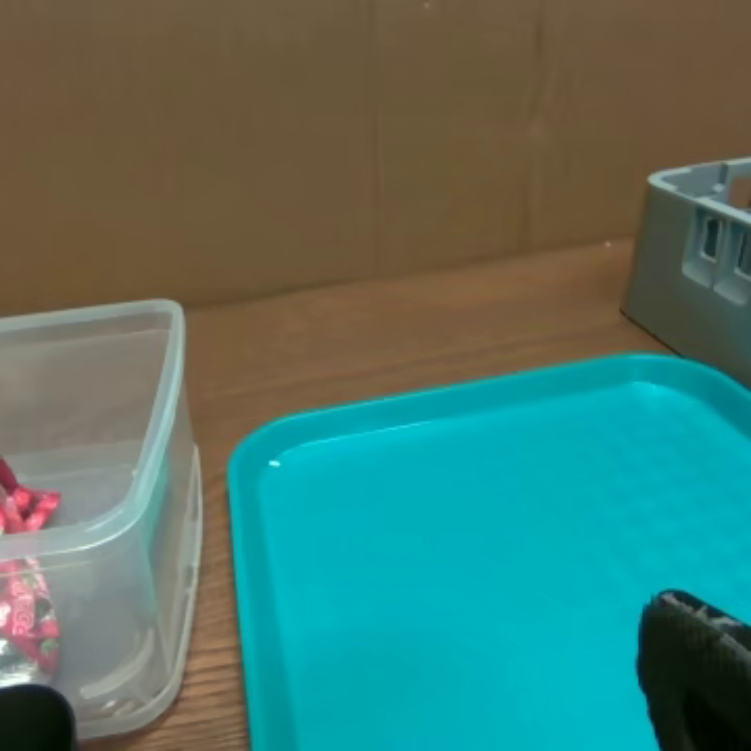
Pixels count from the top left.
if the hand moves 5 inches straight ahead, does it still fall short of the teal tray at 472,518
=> yes
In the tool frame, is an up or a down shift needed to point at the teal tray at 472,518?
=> down
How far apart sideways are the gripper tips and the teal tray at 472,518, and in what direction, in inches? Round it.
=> right: 3 inches
